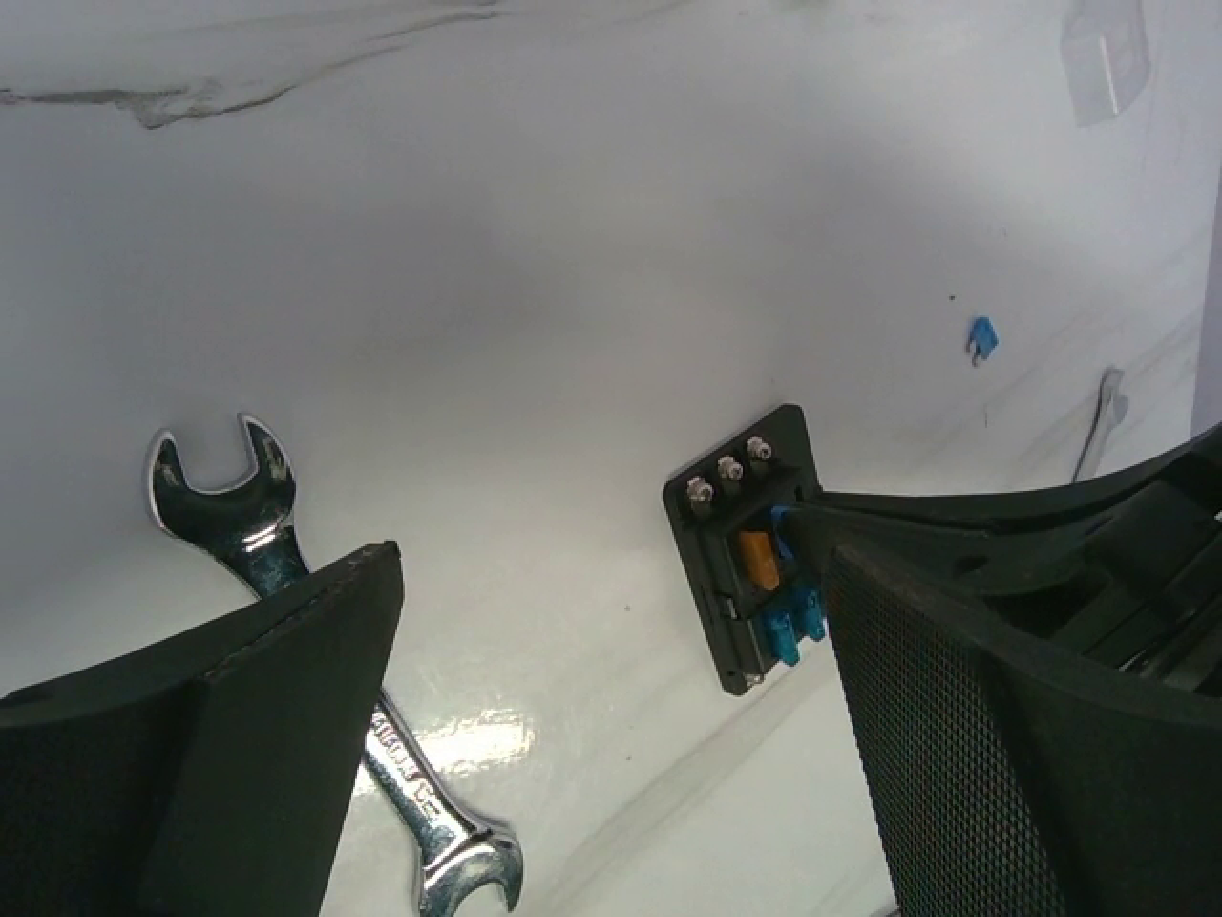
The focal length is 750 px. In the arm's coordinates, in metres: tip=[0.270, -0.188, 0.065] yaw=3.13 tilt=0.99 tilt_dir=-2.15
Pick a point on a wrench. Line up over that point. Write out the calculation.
Wrench: at (239, 524)
Where the gripper would land: (444, 513)
Gap right in the image ≈ -0.050 m
Gap up in the image ≈ 0.003 m
Image right, in the arm's axes = (cos(yaw), sin(yaw)) = (cos(3.13), sin(3.13)) = (-1.000, 0.012)
Image up, in the arm's axes = (-sin(yaw), cos(yaw)) = (-0.012, -1.000)
Move = gap right × image right + gap up × image up = -0.050 × (-1.000, 0.012) + 0.003 × (-0.012, -1.000) = (0.050, -0.004) m
Goal = tip + move = (0.270, -0.188) + (0.050, -0.004) = (0.320, -0.192) m
Distance to move = √(0.050² + (-0.004)²) = 0.050 m
Lined up to begin with (within 0.02 m)? 0.050 ≥ 0.02, so no
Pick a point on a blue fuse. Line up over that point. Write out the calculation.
Blue fuse: at (778, 625)
Where the gripper would land: (444, 513)
Gap right in the image ≈ 0.107 m
Gap up in the image ≈ -0.046 m
Image right, in the arm's axes = (cos(yaw), sin(yaw)) = (cos(3.13), sin(3.13)) = (-1.000, 0.012)
Image up, in the arm's axes = (-sin(yaw), cos(yaw)) = (-0.012, -1.000)
Move = gap right × image right + gap up × image up = 0.107 × (-1.000, 0.012) + (-0.046) × (-0.012, -1.000) = (-0.106, 0.047) m
Goal = tip + move = (0.270, -0.188) + (-0.106, 0.047) = (0.164, -0.141) m
Distance to move = √((-0.106)² + 0.047²) = 0.116 m
Lined up to begin with (within 0.02 m)? 0.116 ≥ 0.02, so no
